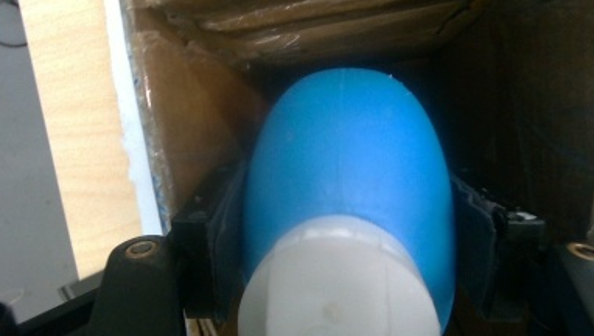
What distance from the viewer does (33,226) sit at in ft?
3.556

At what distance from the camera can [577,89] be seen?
2.86 inches

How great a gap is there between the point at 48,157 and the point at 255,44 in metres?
1.164

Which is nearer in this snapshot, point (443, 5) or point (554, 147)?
point (554, 147)

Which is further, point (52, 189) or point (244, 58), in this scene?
point (52, 189)

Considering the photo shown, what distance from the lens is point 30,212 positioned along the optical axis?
107.8 centimetres

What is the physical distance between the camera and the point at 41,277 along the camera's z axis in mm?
1107

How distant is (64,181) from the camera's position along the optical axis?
11.95 inches

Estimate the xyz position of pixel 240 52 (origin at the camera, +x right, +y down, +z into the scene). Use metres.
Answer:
(-0.023, -0.046, 0.134)

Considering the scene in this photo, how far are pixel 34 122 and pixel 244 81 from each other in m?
1.183

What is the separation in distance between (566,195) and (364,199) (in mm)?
43

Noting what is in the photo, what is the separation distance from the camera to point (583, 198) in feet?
0.236

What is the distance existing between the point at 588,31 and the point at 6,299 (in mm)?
1549

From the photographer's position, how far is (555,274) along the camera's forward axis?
0.060 metres

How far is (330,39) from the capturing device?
13.6 centimetres

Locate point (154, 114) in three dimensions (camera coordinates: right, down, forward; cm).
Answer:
(-3.4, -1.3, 8.2)

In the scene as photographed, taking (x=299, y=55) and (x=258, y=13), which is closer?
(x=258, y=13)
